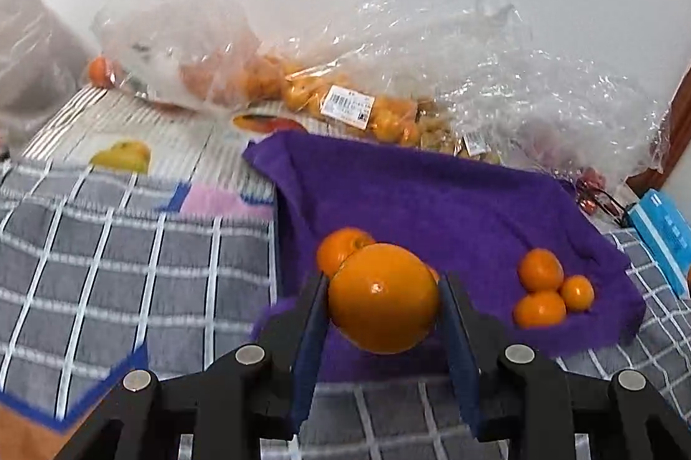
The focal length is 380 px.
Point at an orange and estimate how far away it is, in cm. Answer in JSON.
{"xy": [384, 297], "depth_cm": 10.3}
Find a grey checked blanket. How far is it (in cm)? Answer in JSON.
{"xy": [109, 269], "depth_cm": 19.8}
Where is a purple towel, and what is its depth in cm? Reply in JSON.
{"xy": [440, 201], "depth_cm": 37.8}
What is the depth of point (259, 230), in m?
0.272
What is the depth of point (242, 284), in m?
0.228
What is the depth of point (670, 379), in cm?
25.9
